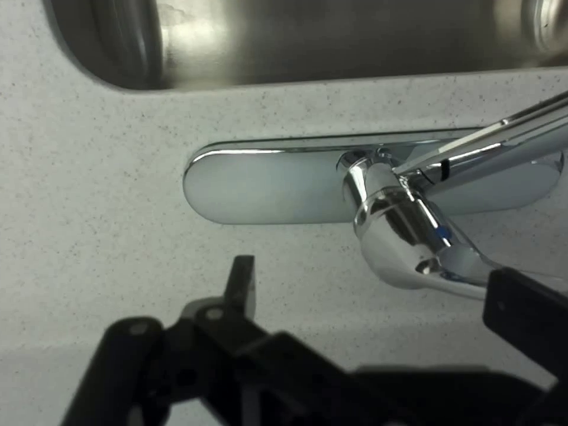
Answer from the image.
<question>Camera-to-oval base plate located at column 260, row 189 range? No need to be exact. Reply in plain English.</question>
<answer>I'd say 292 mm.</answer>
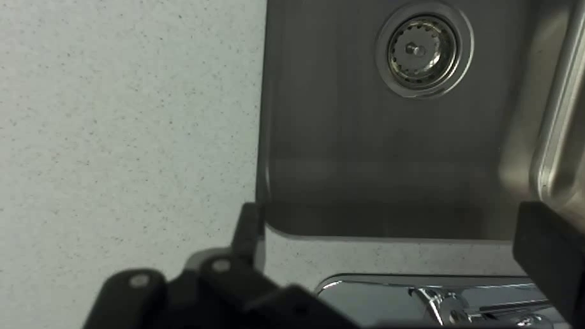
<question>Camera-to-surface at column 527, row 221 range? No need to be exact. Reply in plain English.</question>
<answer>I'd say 150 mm.</answer>
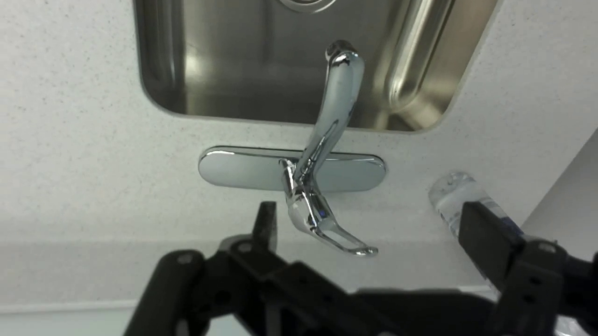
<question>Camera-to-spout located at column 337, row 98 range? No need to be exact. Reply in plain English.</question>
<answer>I'd say 261 mm.</answer>
